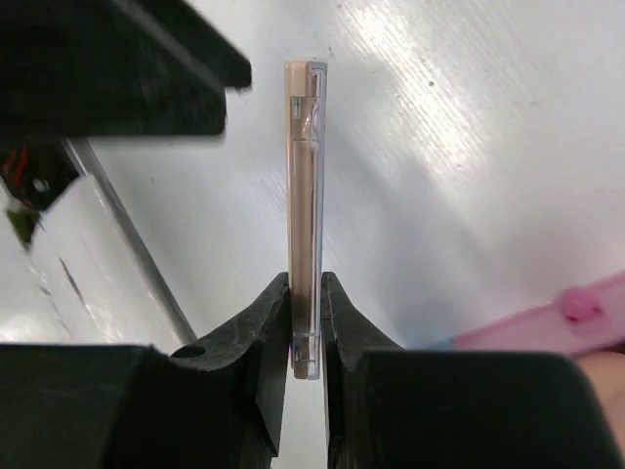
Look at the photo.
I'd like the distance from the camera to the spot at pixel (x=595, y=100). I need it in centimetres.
about 21.7 cm
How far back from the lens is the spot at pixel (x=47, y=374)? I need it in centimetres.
about 3.2 cm
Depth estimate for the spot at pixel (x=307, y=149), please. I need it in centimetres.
about 10.2 cm
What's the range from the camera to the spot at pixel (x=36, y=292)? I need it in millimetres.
about 428 mm
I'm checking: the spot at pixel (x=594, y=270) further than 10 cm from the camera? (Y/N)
Y
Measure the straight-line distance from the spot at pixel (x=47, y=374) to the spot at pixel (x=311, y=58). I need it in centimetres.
about 28.3 cm
